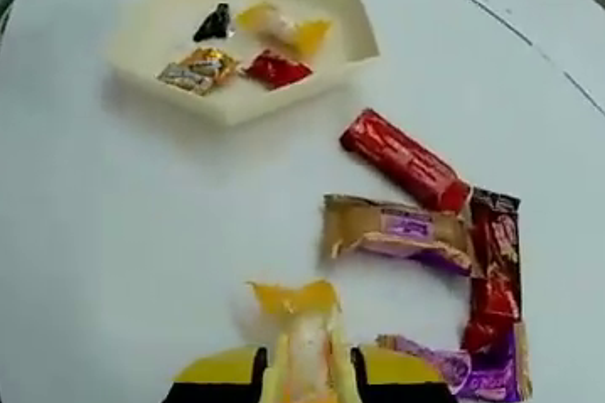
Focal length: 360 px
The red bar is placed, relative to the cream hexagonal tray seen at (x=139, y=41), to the right in this shot.
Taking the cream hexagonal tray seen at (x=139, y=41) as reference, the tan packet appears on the right side in the photo.
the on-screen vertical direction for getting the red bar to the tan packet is down
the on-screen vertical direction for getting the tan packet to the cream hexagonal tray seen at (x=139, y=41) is up
